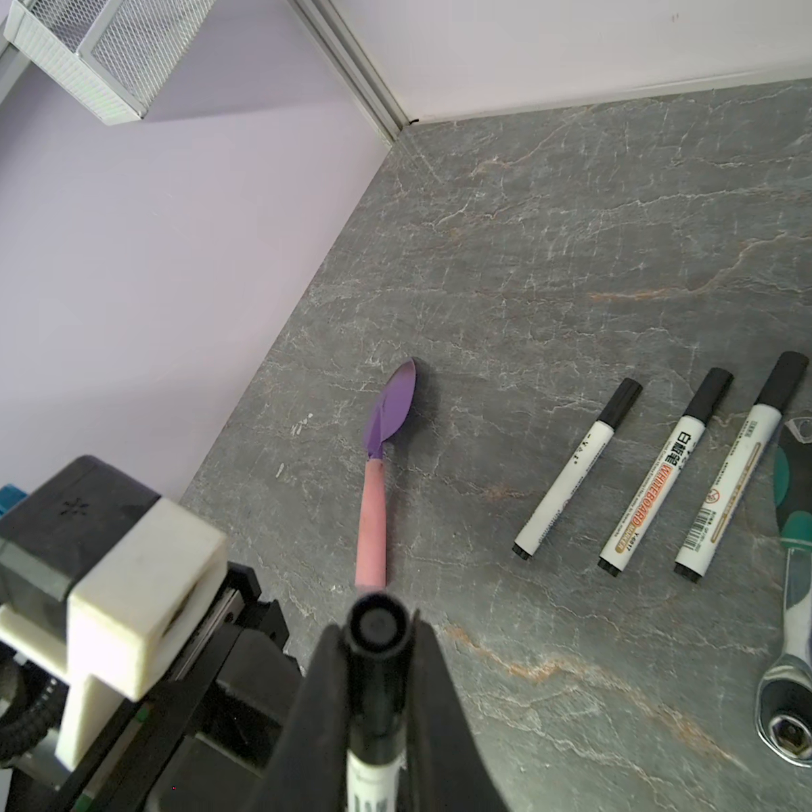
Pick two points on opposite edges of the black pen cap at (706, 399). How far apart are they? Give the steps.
Real span ~ 3.4 cm
Opposite edges: (695, 418), (725, 369)
Span in pixels = sqrt((725 - 695)**2 + (418 - 369)**2) = 57 px
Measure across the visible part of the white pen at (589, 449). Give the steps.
Real span ~ 13.7 cm
Opposite edges: (518, 555), (635, 381)
Span in pixels = sqrt((635 - 518)**2 + (555 - 381)**2) = 210 px
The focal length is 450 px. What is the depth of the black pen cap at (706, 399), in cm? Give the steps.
Distance = focal length * real span / span in pixels = 450 * 3.4 / 57 = 26.8 cm
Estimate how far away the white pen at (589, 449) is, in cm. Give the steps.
Distance = focal length * real span / span in pixels = 450 * 13.7 / 210 = 29.4 cm
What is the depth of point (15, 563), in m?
0.100
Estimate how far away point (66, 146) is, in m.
0.485
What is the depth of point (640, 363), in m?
0.323
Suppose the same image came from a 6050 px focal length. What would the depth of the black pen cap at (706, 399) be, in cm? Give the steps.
Distance = focal length * real span / span in pixels = 6050 * 3.4 / 57 = 360.9 cm
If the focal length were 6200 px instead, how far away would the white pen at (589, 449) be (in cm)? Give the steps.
Distance = focal length * real span / span in pixels = 6200 * 13.7 / 210 = 404.5 cm
